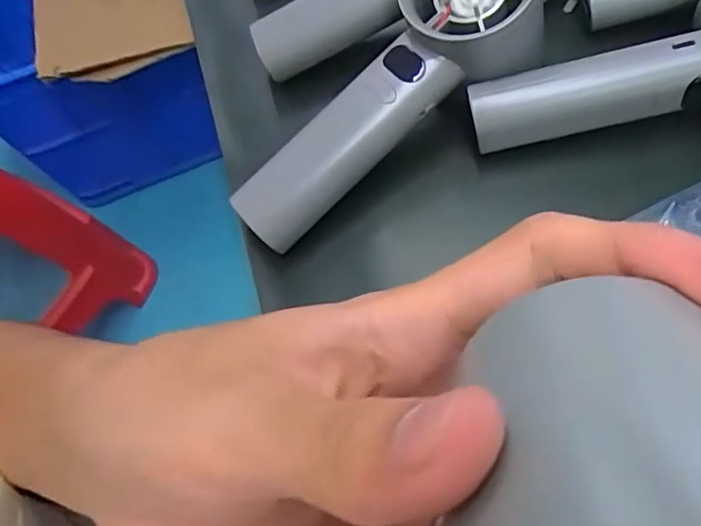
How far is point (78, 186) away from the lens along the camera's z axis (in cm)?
112.1

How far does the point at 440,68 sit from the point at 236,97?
11.2 cm

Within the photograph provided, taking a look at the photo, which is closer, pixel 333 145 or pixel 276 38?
pixel 333 145

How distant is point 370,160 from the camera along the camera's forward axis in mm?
246

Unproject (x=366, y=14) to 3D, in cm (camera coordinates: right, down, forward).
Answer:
(0.9, -11.9, 26.4)

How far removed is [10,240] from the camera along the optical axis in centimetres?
82.3

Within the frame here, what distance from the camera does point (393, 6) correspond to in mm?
256

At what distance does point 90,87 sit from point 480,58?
87.0 centimetres

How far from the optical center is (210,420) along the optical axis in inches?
4.12

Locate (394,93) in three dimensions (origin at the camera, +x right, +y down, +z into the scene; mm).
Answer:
(19, -69, 225)

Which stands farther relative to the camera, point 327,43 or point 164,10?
point 164,10

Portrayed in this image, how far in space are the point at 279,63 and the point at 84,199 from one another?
97.9 centimetres

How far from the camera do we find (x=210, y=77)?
0.299 m

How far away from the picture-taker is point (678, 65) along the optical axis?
20.4 centimetres

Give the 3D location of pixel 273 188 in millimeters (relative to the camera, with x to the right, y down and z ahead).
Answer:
(-31, -32, 243)

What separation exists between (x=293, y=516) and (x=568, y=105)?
180 millimetres

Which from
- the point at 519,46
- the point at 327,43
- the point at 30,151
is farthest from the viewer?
the point at 30,151

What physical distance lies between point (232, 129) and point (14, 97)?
81.4 centimetres

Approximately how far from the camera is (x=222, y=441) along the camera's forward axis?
3.99 inches

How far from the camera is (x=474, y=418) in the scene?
7.0 centimetres

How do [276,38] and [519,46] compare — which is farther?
[276,38]

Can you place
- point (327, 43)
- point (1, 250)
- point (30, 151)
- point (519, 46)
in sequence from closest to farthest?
point (519, 46) < point (327, 43) < point (1, 250) < point (30, 151)

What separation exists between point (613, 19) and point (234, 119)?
0.191 m
